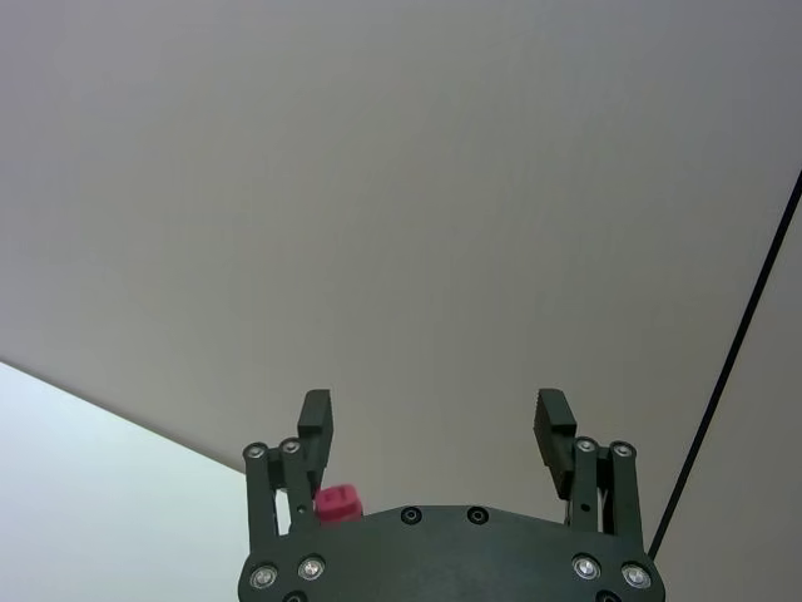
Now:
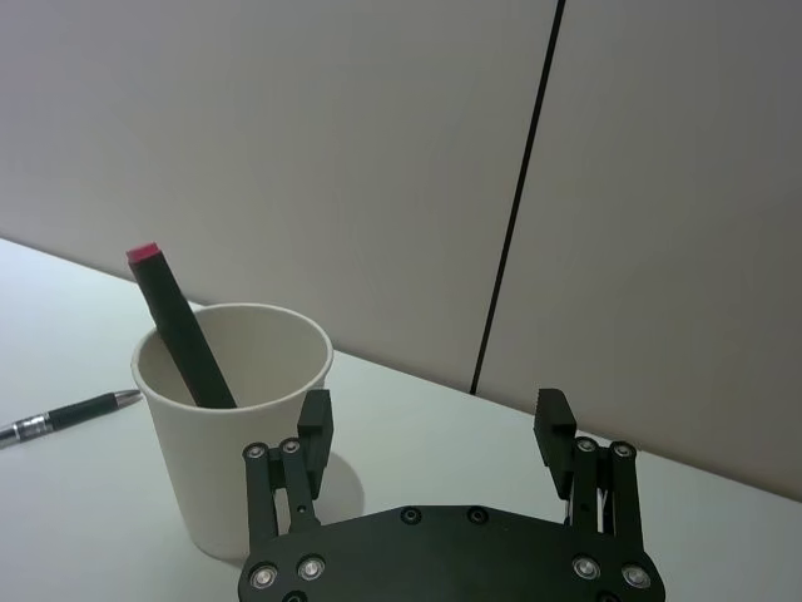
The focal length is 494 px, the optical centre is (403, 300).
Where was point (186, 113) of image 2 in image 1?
[281, 255]
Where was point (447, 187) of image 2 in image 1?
[618, 379]
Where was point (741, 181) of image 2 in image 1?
out of view
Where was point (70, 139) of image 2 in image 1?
[126, 266]
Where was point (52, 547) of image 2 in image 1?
out of view
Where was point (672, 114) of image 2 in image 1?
out of view
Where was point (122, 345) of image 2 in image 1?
[153, 543]
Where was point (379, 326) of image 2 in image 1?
hidden
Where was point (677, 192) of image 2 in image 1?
out of view
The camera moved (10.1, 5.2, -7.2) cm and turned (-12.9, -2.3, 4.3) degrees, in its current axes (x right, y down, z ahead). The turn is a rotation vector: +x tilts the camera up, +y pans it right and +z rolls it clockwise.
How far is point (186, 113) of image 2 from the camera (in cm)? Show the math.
Match in image 1: (281, 255)
Lens distortion: small
With the camera's turn undone = (281, 255) rotated by (12.9, 2.3, -4.3) degrees = (289, 149)
Disparity in x = 289 - 186 = 103 px
Pixels from centre = 289 - 403 = -114 px
Depth = (focal length * move right - pixels from centre * move ahead) / disparity = (494 * 10.1 - (-114) * (-7.2)) / 103 = (4989.4 - 820.8) / 103 = 4168.6 / 103 = 40.5 cm
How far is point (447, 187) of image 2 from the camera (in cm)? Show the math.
Match in image 1: (618, 379)
Lens distortion: small
With the camera's turn undone = (618, 379) rotated by (12.9, 2.3, -4.3) degrees = (642, 250)
Disparity in x = 642 - 447 = 195 px
Pixels from centre = 642 - 403 = 239 px
Depth = (focal length * move right - pixels from centre * move ahead) / disparity = (494 * 10.1 - 239 * (-7.2)) / 195 = (4989.4 - (-1720.8)) / 195 = 6710.2 / 195 = 34.4 cm
